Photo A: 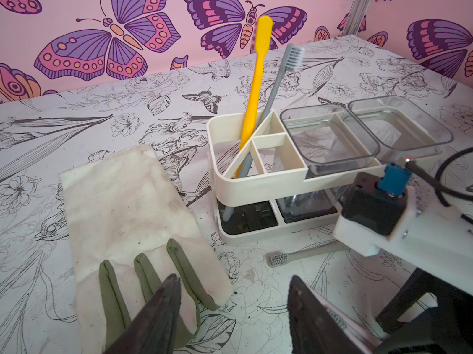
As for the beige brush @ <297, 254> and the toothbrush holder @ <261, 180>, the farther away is the beige brush.
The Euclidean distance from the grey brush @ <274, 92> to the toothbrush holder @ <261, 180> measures 9.1cm.
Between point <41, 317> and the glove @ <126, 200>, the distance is 12.6cm.
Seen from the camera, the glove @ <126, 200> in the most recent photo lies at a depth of 25.5cm.
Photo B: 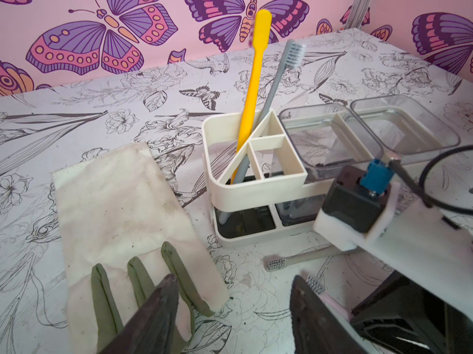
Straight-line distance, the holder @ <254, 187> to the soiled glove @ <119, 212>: 18.3cm.
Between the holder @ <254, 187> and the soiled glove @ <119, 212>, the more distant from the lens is the soiled glove.
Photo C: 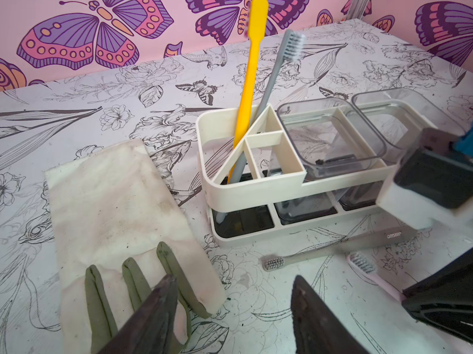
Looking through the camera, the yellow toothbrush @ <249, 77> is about 15.8cm away.
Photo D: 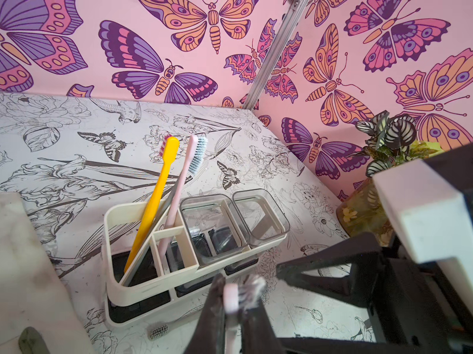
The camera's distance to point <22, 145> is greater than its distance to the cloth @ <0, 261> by 10.4cm.
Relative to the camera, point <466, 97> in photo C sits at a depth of 40.0cm.
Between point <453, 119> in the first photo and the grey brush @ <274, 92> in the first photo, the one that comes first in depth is the grey brush @ <274, 92> in the first photo.
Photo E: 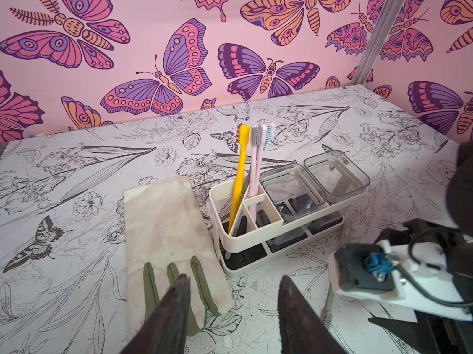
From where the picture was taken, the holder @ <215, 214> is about 23.9cm away.
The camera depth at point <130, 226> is 33.9cm.
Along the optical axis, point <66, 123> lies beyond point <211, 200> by 27.2cm.
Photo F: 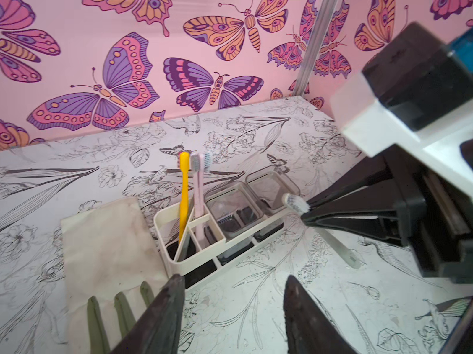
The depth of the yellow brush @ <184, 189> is 26.8cm.
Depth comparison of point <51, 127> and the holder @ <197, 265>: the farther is point <51, 127>.
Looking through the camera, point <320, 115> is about 76.2cm away.
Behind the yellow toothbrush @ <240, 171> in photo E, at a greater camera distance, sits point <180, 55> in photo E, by 26.1cm.
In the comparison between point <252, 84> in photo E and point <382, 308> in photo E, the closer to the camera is point <382, 308> in photo E.
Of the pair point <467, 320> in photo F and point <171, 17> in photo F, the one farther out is point <171, 17> in photo F.
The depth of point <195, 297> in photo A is 19.4cm.
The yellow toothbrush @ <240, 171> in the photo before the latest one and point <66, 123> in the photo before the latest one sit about 54.3cm from each other.
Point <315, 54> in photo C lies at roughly 49.1cm from the camera.
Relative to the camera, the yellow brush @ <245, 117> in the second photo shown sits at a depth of 18.5cm.
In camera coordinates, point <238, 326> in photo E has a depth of 26.2cm.
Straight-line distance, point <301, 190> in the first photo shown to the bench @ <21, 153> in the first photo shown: 42.2cm.
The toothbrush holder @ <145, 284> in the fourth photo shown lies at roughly 15.7cm from the camera.
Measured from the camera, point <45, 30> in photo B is 37.4cm away.
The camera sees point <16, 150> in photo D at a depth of 29.8cm.
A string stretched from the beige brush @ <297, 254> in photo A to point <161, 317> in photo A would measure 18.5cm.
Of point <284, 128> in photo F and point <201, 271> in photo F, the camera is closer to point <201, 271> in photo F.
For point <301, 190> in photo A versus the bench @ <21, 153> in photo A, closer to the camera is point <301, 190> in photo A.
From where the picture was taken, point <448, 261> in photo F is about 11.7cm away.
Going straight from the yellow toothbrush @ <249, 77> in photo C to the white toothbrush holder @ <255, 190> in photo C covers 8.6cm.
